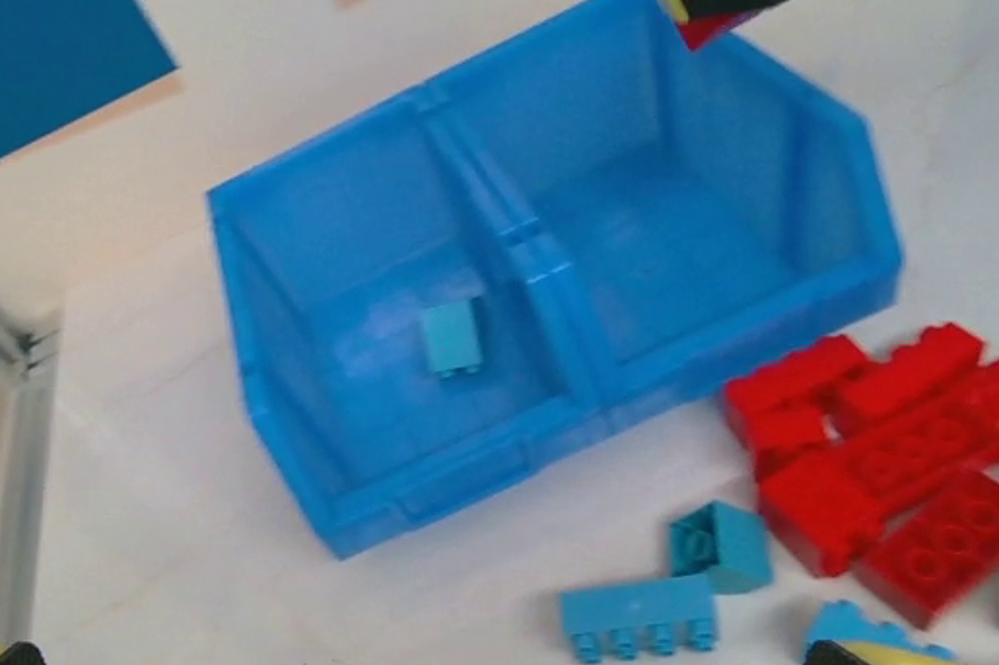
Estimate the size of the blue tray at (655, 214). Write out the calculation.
True size ≈ 30.2 cm
Opposite edges: (245, 399), (836, 103)
Apparent size = sqrt((836 - 245)^2 + (399 - 103)^2) = 661 px
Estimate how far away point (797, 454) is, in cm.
34.3
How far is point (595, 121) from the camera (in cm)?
51.4
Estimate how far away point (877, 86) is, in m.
0.496
